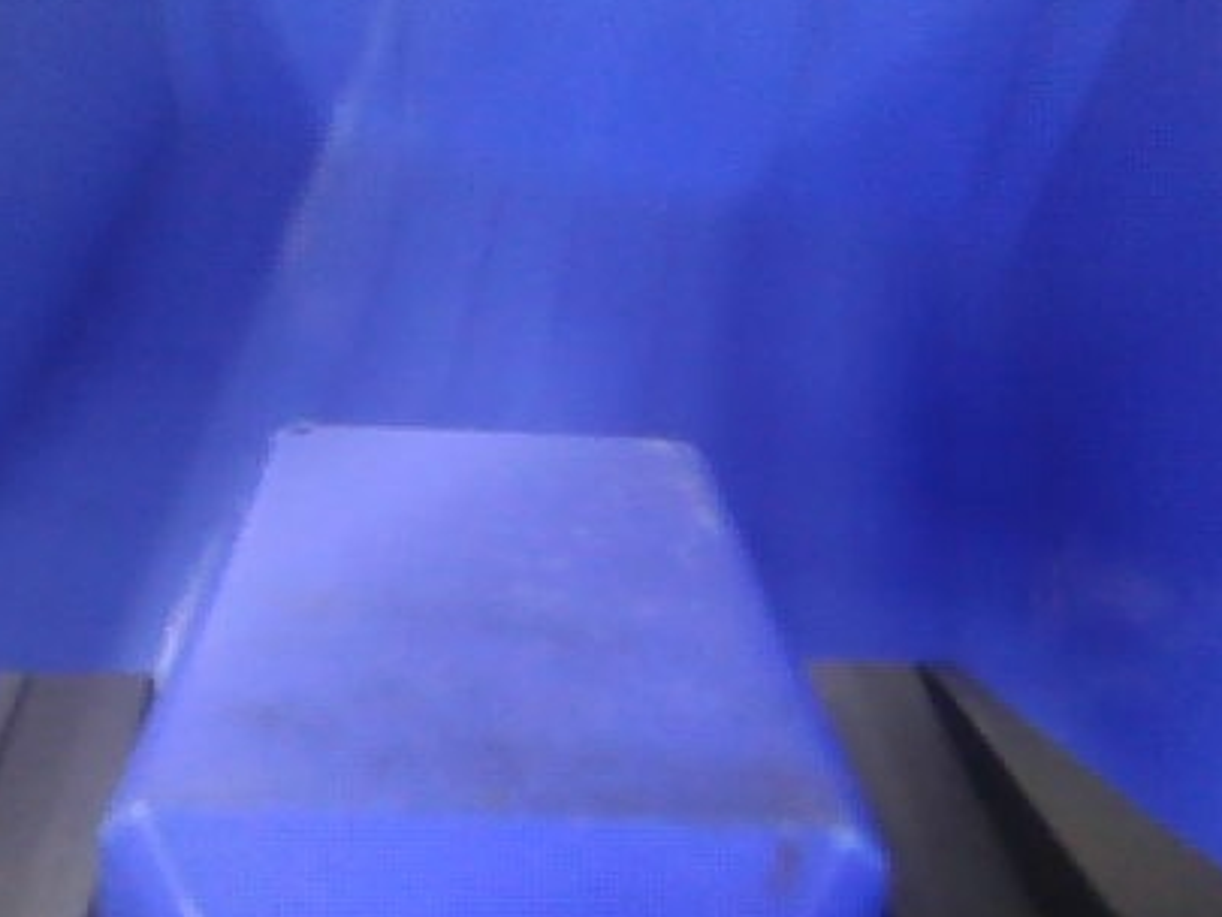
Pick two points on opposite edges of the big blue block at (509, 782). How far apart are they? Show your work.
Real size ≈ 3.8 cm
Edges: (125, 782), (840, 782)
Apparent size = 840 - 125 = 715 px
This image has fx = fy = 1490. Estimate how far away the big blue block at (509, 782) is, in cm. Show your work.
Depth = focal length · real size / apparent size = 1490 · 3.8 / 715 = 7.9 cm
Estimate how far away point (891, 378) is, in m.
0.49
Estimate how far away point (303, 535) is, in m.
0.10
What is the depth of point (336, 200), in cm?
53.8
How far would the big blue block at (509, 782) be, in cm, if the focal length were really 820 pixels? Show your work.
Depth = focal length · real size / apparent size = 820 · 3.8 / 715 = 4.4 cm
